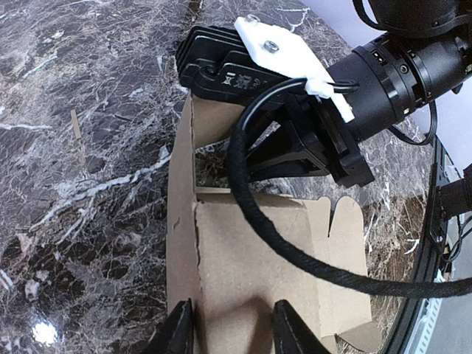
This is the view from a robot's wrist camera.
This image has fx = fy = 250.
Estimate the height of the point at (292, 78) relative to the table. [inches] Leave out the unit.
5.2
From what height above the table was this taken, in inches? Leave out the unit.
7.7
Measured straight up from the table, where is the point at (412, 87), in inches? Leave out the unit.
5.9
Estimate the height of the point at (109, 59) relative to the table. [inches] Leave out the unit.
0.0
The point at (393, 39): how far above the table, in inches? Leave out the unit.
6.3
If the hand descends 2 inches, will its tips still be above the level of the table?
yes
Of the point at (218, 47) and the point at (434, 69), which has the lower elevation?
point at (218, 47)
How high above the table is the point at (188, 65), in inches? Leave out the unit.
4.9
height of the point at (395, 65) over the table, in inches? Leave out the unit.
6.0
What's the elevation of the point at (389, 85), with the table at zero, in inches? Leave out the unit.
5.6
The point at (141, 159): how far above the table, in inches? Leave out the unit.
0.0
